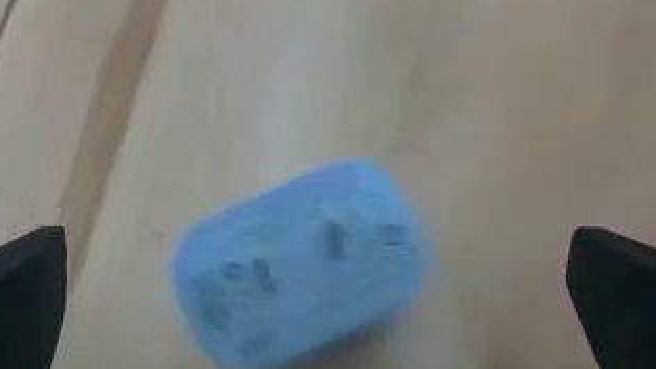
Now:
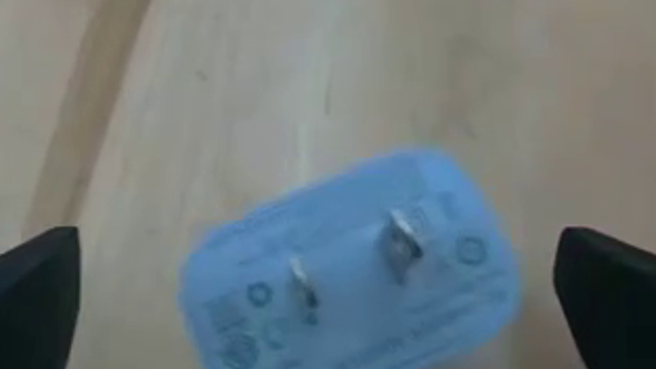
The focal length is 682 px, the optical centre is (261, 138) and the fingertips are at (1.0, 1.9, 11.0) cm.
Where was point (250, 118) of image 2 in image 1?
[236, 133]
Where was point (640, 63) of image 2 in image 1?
[562, 83]
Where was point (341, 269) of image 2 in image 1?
[294, 250]
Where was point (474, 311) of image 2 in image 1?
[395, 280]
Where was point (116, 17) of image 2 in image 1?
[126, 55]
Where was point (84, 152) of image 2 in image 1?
[101, 167]
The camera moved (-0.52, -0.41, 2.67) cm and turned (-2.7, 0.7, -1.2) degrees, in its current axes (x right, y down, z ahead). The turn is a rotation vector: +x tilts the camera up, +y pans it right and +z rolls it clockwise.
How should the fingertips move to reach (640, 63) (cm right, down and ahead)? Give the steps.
Match in image 1: (562, 83)
Lens distortion: small
Without the rotation = (562, 83) rotated by (2.7, -0.7, 1.2) degrees = (555, 57)
Shift in x = 555 - 640 = -85 px
Pixels from centre = 555 - 261 = 294 px
Depth = (focal length × move right - pixels from centre × move ahead) / shift = (682 × (-0.52) - 294 × 2.67) / (-85) = (-354.64 - 784.98) / (-85) = -1139.62 / (-85) = 13.4 cm
Right of the camera = (x - centre x) × depth / focal length = (640 - 261) × 13.4 / 682 = 7.4 cm
Down from the camera = (y - centre y) × depth / focal length = (63 - 138) × 13.4 / 682 = -1.5 cm
From the fingertips = (right, down, depth) - fingertips = (7.4, -1.5, 13.4) - (1.0, 1.9, 11.0) = (6.4, -3.4, 2.4) cm
Between the fingers? no
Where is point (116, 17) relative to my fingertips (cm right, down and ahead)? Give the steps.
Match in image 1: (126, 55)
Lens distortion: small
Without the rotation = (126, 55) rotated by (2.7, -0.7, 1.2) degrees = (118, 19)
Shift in x = 118 - 116 = 2 px, too small to triangulate
Estimated depth ≈ 14.3 cm
Right of the camera = (x - centre x) × depth / focal length = (116 - 261) × 14.3 / 682 = -3.0 cm
Down from the camera = (y - centre y) × depth / focal length = (17 - 138) × 14.3 / 682 = -2.5 cm
From the fingertips = (right, down, depth) - fingertips = (-3.0, -2.5, 14.3) - (1.0, 1.9, 11.0) = (-4.0, -4.4, 3.3) cm
Between the fingers? no
